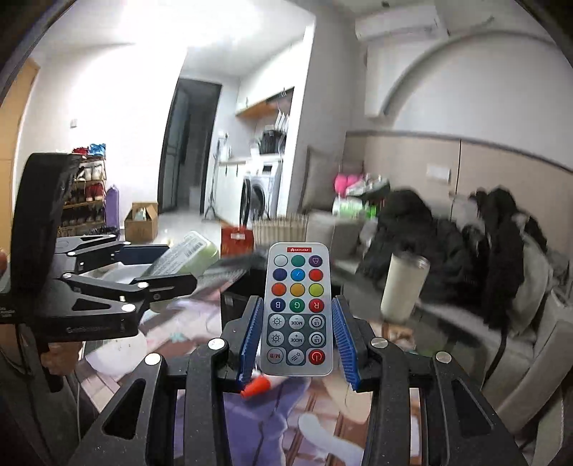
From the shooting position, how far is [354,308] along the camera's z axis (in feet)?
1.51

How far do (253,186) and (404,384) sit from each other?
6.471 feet

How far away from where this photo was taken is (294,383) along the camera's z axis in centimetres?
24.7

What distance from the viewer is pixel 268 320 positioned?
0.396 ft

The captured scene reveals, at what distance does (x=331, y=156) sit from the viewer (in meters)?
1.78

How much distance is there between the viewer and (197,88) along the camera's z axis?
2523 mm

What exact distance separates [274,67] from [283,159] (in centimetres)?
157.6

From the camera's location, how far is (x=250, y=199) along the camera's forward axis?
1.78m

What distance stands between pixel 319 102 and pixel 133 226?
2082 mm

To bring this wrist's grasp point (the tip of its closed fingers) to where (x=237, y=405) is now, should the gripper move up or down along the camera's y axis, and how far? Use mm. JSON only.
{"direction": "down", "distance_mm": 144}

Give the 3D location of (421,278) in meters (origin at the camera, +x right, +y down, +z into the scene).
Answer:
(0.246, 0.059, 0.381)

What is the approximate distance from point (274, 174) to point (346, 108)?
0.94 metres

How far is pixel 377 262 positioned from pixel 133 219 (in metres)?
2.24

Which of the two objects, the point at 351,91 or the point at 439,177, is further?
the point at 351,91

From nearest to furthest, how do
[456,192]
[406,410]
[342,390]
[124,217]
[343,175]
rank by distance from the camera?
[406,410] → [342,390] → [456,192] → [343,175] → [124,217]

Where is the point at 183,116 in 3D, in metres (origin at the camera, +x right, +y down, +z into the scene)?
(-1.827, -2.153, 2.757)

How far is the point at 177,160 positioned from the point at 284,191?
2494 mm

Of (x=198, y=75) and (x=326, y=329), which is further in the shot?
(x=198, y=75)

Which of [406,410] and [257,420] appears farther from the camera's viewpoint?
[257,420]

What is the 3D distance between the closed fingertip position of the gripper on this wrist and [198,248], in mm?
101

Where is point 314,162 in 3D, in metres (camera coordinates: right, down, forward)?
(0.144, -0.658, 1.596)

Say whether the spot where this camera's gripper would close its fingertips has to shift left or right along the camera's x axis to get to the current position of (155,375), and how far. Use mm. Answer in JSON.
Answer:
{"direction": "left", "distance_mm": 51}

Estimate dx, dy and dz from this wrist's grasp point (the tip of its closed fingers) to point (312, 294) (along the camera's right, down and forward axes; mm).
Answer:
(9, -10, -1)

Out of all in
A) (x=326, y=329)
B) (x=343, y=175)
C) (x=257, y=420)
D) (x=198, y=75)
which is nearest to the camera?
(x=326, y=329)

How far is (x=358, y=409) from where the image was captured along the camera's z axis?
0.21 m

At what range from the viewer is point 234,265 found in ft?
2.03

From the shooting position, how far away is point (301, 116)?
1.48 metres
